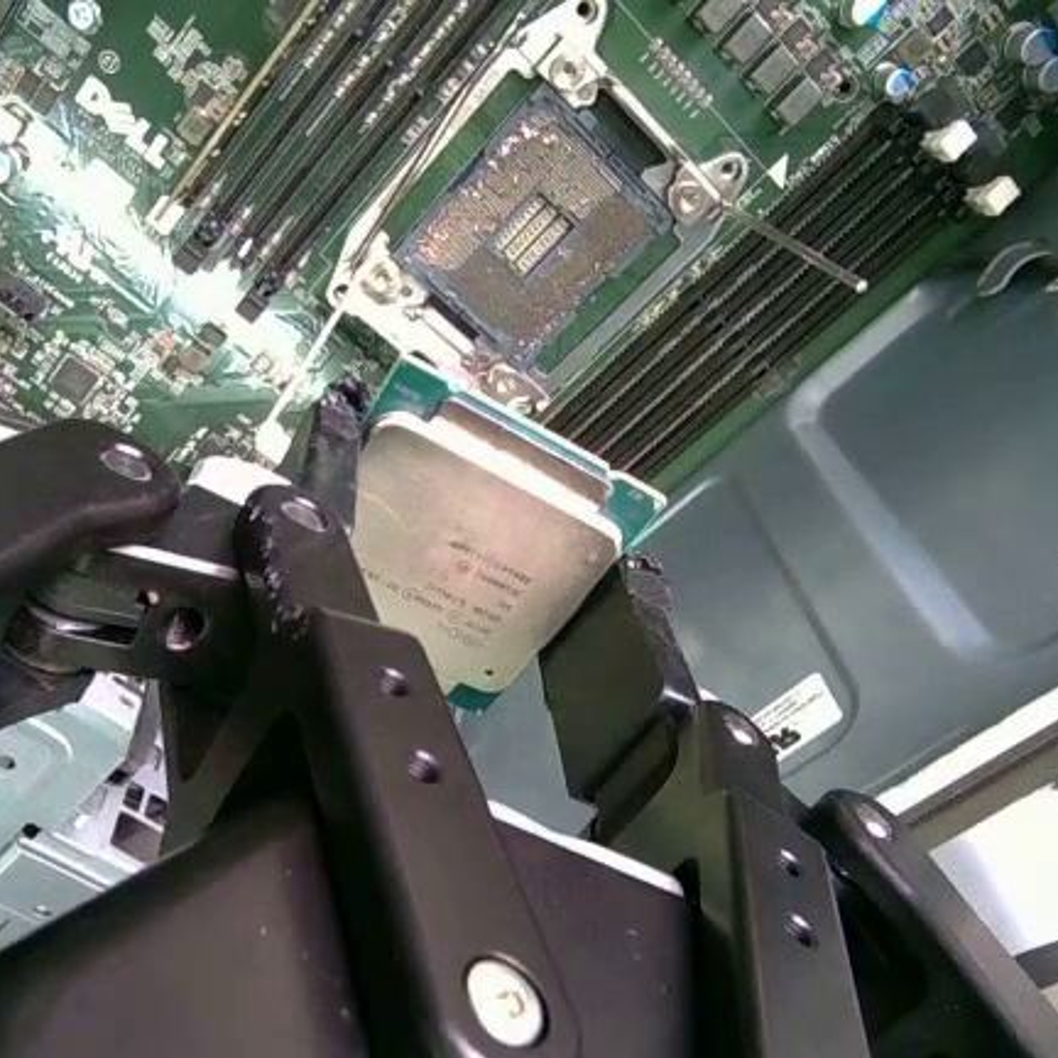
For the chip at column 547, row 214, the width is 58 mm.
